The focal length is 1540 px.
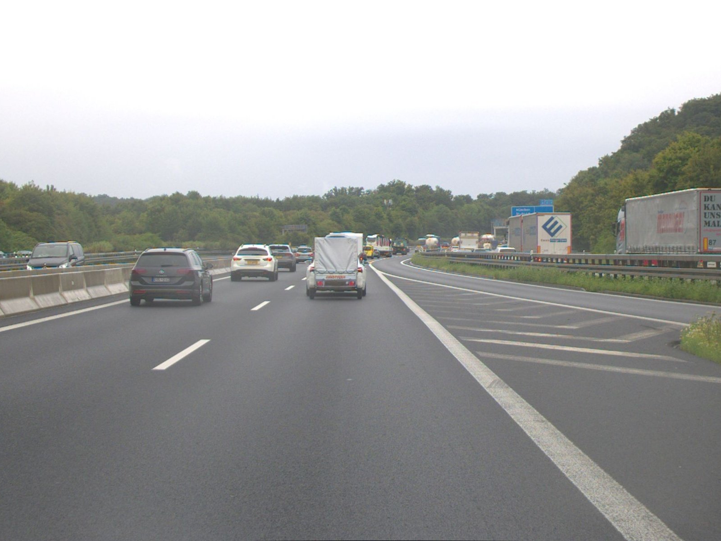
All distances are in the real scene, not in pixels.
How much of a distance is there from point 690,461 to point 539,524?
297cm

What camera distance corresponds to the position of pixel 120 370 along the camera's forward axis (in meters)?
18.6

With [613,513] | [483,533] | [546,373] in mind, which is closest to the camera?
[483,533]

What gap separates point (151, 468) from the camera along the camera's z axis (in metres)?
10.6

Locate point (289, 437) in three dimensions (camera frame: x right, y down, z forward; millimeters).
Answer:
(-561, 1318, 12263)

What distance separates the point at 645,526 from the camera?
332 inches

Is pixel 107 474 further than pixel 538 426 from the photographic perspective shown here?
No

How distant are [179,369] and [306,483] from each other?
363 inches

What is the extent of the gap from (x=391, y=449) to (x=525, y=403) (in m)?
3.84

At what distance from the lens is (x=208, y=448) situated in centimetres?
1164

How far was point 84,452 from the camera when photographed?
11397mm

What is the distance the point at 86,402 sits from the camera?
14981 mm

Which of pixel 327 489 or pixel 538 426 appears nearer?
pixel 327 489

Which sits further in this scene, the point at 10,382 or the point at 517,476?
the point at 10,382

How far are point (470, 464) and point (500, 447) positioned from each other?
2.68ft

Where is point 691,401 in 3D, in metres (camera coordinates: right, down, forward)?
(3.29, 1.29, 15.34)

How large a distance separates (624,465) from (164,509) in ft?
11.5

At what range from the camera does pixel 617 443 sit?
12.1m

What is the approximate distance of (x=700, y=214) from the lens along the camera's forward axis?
234 feet

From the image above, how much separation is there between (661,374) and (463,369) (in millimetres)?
2415

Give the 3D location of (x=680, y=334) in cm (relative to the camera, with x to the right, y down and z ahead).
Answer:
(545, 109, 2628)

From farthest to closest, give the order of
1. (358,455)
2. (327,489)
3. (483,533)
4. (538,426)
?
(538,426) → (358,455) → (327,489) → (483,533)

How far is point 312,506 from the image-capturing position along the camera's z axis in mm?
9049
